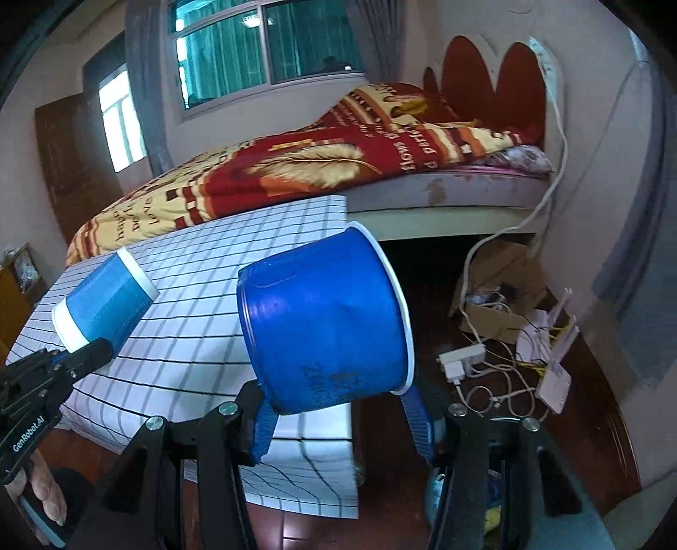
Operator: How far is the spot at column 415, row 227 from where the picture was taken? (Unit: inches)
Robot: 27.9 in
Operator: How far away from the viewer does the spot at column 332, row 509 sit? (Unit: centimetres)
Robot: 41.9 cm
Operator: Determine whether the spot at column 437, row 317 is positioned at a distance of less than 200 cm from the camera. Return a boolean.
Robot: true
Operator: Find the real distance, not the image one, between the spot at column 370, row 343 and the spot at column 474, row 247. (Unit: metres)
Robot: 0.603 m
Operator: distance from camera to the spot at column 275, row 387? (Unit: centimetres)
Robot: 8.1 cm
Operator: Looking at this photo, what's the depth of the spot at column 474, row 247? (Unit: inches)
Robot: 22.6 in
